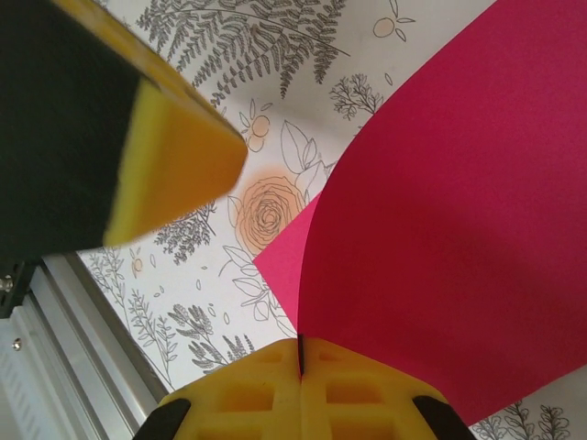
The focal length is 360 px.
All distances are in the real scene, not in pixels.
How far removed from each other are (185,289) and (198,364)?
0.127 ft

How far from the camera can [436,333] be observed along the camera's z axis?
0.378 ft

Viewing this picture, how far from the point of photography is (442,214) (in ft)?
0.384

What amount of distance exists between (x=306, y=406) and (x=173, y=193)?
0.165 ft

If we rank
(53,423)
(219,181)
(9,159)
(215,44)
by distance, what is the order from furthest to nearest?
(53,423)
(215,44)
(219,181)
(9,159)

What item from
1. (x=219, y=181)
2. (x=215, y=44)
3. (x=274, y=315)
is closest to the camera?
(x=219, y=181)

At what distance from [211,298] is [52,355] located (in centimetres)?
17.3

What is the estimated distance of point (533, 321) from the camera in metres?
0.103

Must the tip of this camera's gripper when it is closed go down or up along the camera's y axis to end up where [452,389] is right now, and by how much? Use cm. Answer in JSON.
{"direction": "down", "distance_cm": 1.9}

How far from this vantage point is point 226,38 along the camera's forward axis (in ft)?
0.612

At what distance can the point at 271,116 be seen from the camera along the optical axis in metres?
0.167

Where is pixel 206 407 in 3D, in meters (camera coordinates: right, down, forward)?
(-0.015, 0.032, 0.060)

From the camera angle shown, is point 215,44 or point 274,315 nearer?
point 274,315

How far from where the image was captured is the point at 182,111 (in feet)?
0.224

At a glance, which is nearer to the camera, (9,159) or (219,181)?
(9,159)

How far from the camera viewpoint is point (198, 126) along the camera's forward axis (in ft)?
0.244

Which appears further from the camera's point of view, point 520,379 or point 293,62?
point 293,62

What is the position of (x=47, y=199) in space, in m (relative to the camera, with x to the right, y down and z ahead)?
(-0.046, -0.004, 0.065)

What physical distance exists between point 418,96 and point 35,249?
0.394 feet

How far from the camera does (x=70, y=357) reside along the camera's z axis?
25.0 centimetres

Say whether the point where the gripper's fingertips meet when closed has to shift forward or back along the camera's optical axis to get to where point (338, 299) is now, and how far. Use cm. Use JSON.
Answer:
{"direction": "forward", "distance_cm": 3.9}

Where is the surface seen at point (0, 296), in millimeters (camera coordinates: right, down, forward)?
(-245, 64, 293)

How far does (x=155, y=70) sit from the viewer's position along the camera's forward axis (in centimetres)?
7.8

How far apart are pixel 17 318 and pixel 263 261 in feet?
0.861

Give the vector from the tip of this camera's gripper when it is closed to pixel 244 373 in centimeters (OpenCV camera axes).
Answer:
(-1.2, -0.5, -2.2)

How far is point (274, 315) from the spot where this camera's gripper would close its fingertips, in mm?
66

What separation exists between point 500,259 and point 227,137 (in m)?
0.087
